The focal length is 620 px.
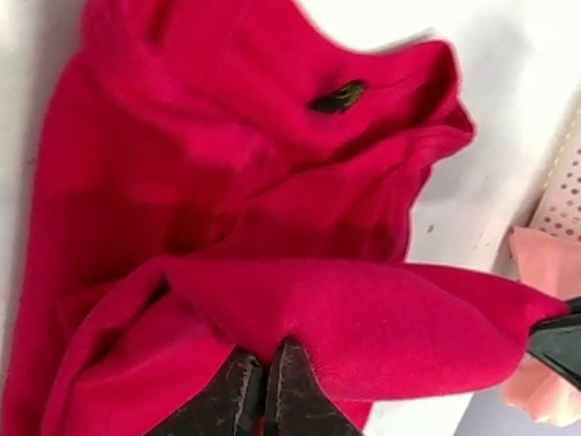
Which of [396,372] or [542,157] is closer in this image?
[396,372]

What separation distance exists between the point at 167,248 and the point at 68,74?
0.062 metres

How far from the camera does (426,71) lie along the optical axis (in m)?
0.281

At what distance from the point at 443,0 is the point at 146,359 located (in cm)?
21.3

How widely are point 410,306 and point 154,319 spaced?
0.265ft

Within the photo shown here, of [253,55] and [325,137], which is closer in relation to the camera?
[253,55]

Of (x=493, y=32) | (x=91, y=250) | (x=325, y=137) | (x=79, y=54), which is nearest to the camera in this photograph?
(x=79, y=54)

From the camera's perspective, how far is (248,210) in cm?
22.0

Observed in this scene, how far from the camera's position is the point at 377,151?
265mm

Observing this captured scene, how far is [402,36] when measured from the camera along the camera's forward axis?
0.272 m

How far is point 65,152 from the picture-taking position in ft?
0.512

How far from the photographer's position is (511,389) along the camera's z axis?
578 mm

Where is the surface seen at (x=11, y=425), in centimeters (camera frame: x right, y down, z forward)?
(-8.1, 6.0, 17.4)

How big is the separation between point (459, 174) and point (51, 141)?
0.292m

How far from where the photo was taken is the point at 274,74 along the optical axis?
0.204 metres

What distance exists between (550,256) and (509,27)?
0.817 ft

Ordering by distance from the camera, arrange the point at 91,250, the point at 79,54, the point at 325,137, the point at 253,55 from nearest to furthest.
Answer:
the point at 79,54 → the point at 91,250 → the point at 253,55 → the point at 325,137

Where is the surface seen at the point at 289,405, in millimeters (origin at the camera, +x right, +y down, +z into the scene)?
(0, 30, 97)

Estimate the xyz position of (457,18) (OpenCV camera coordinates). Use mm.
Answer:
(80, -95, 303)

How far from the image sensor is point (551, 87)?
0.467m

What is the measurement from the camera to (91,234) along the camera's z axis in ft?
0.557

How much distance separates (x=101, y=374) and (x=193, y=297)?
0.107ft
